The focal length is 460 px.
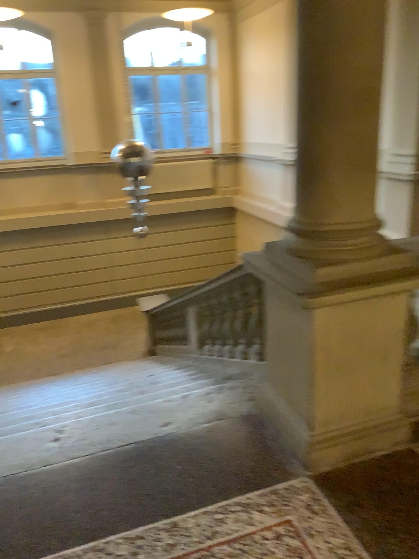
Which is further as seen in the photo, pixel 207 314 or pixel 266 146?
pixel 207 314

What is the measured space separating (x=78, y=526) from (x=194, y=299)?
2297mm

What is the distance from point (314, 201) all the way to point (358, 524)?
4.31 ft

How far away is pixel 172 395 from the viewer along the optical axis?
2.90 meters

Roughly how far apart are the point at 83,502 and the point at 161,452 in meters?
0.44

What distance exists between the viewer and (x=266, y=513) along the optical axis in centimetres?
192

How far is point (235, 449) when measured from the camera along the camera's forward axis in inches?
90.2

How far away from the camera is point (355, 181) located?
1.95 meters

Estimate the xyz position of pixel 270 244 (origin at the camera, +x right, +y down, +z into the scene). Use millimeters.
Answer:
(287, -133, 2137)

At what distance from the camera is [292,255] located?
2.00 meters

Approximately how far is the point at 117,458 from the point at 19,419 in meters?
1.03

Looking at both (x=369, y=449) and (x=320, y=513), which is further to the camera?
(x=369, y=449)

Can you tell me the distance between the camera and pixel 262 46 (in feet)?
6.63

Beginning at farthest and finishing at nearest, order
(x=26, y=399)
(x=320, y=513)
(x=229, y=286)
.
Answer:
(x=26, y=399) → (x=229, y=286) → (x=320, y=513)

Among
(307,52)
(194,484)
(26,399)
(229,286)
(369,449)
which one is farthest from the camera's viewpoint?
(26,399)

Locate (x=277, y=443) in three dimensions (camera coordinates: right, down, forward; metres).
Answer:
(0.34, 0.83, 2.27)

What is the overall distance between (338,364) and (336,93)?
1.17m

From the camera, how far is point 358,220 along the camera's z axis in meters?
2.00

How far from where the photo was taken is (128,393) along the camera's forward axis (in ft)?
10.9

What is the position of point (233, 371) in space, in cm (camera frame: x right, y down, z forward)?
(18, 72, 341)

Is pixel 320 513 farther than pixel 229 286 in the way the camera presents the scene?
No

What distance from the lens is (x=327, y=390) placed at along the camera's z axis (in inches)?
84.4

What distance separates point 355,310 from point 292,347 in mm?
329
